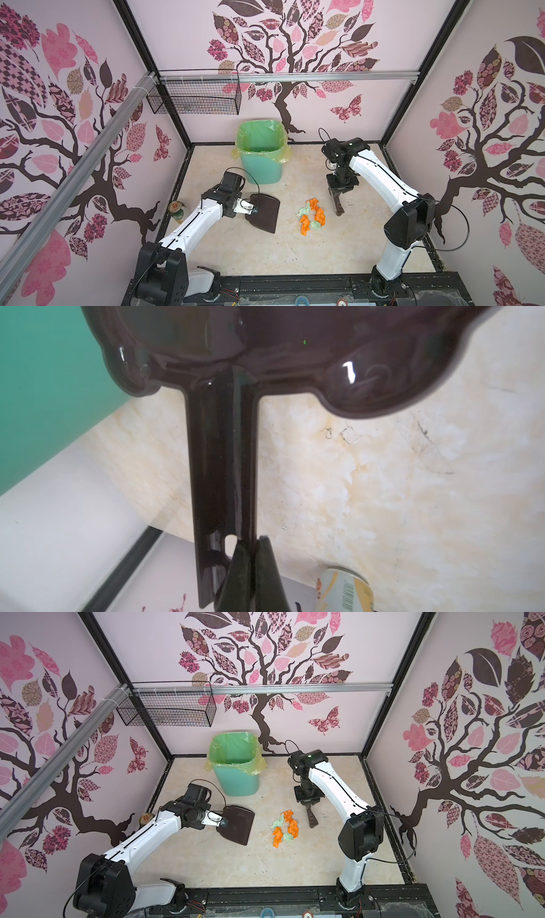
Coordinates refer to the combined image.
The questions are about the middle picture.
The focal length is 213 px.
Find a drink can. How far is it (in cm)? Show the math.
Pixel: (344, 596)
Edge pixels: (316, 598), (372, 598)
Apparent span = 372 − 316 = 56 px
True span ≈ 6.4 cm
Distance from the camera = focal length × true span / apparent span = 213 × 6.4 / 56 = 24.3 cm
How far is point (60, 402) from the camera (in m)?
0.152
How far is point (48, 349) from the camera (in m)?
0.144
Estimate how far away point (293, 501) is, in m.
0.235
